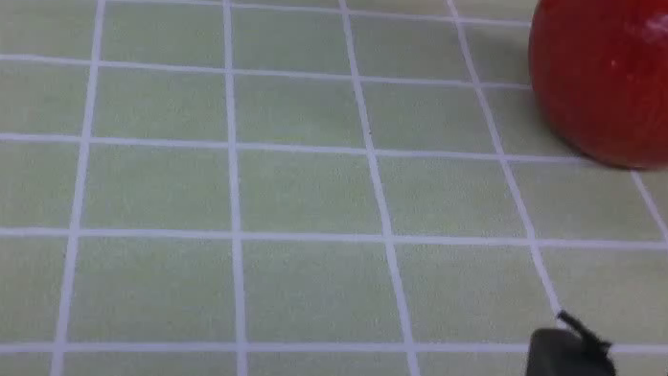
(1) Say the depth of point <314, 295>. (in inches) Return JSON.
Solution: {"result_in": 10.1}
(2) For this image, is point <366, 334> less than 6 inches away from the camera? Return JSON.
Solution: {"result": false}
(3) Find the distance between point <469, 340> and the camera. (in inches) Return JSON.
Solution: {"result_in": 10.0}
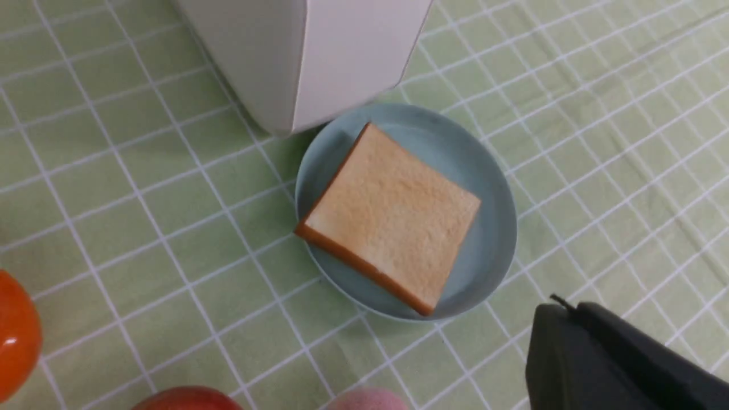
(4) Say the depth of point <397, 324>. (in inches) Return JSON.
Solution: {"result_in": 15.9}
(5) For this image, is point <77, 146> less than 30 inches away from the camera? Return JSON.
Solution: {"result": true}
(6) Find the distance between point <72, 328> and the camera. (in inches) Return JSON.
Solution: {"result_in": 13.3}
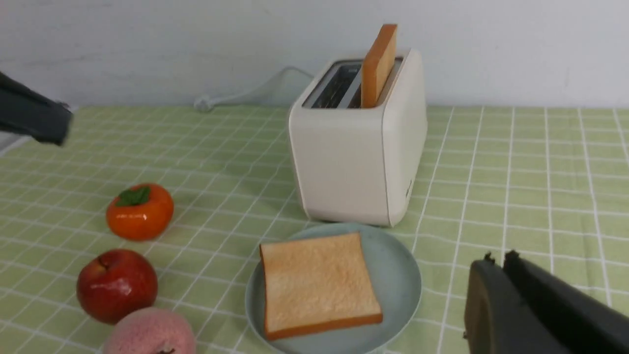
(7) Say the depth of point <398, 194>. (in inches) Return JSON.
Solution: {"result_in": 19.8}
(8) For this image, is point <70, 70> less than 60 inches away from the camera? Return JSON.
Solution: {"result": true}
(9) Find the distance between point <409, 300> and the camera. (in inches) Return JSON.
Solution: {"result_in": 17.8}
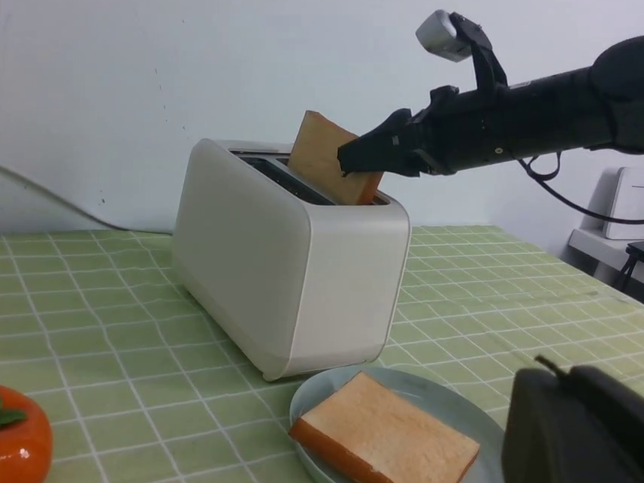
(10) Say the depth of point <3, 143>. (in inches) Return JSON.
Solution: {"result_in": 28.3}
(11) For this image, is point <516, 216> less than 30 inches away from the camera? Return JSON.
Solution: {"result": false}
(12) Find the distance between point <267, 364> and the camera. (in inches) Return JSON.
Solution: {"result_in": 22.3}
